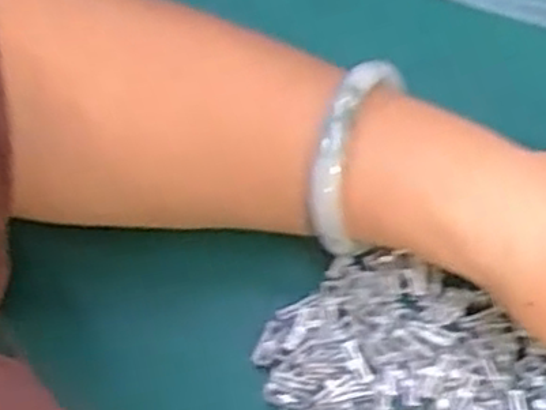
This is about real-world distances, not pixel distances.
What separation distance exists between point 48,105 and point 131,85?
0.091 ft

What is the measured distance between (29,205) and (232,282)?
3.14 inches

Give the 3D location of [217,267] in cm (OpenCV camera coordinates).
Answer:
(-2.0, 2.4, 34.3)

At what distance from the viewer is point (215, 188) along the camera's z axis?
31.0 centimetres

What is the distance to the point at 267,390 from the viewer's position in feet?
1.055

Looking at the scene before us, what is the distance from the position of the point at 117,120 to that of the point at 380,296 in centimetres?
11.1

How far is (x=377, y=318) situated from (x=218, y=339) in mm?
59

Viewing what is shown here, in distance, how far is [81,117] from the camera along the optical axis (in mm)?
304

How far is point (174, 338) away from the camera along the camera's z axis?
33.8 centimetres

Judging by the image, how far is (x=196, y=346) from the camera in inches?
13.18

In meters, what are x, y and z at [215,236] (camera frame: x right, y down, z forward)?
(-0.021, 0.012, 0.345)

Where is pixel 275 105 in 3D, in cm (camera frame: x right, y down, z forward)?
(0.1, -3.3, 29.9)

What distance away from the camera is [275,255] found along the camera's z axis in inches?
13.36

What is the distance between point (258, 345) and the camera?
32.8 cm

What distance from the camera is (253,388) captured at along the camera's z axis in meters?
0.324

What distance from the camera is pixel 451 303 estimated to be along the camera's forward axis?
1.055ft

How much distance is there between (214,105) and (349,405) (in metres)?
0.112

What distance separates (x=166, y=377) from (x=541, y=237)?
0.147 meters
